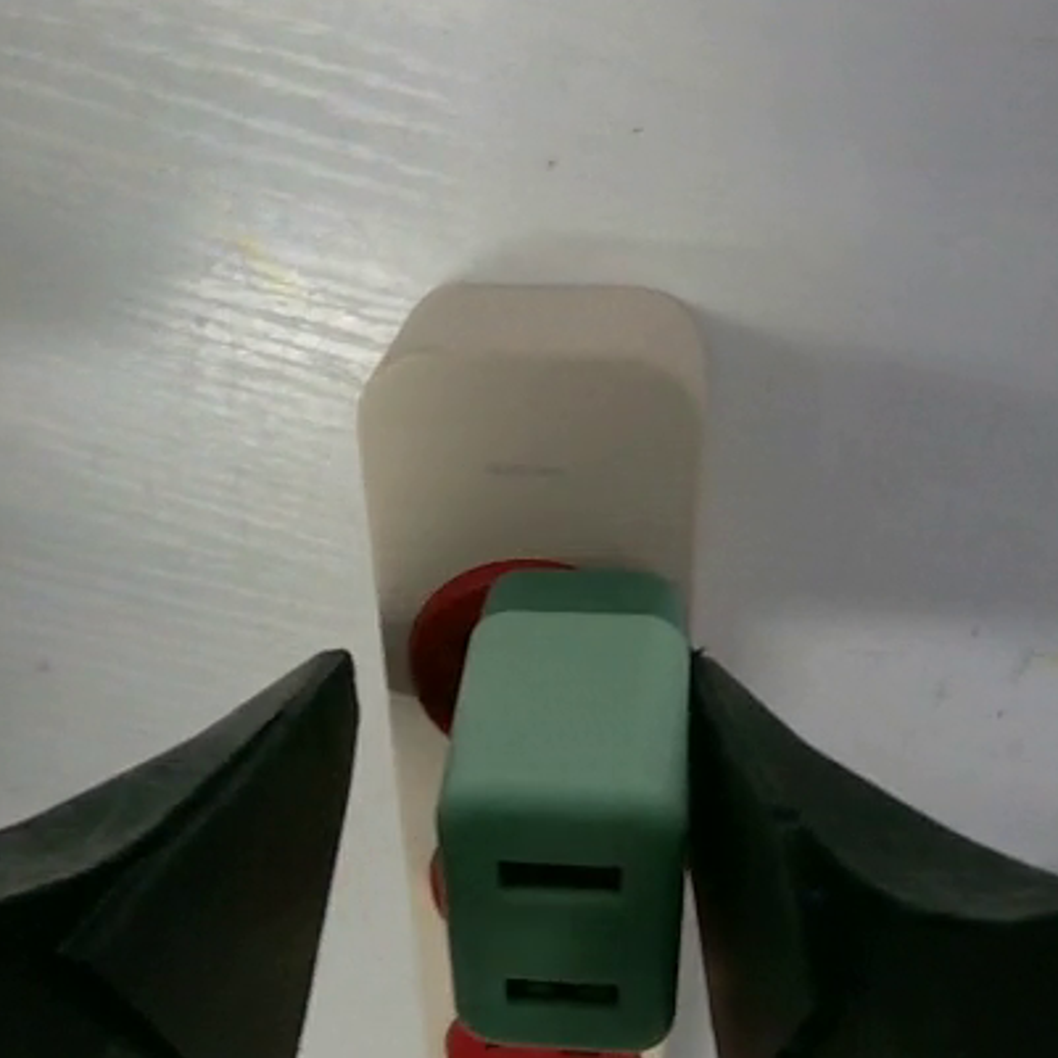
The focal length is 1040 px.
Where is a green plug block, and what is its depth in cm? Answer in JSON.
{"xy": [565, 777], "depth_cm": 10.8}
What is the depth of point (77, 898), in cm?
6.9
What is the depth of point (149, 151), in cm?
15.0
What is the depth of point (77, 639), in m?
0.20
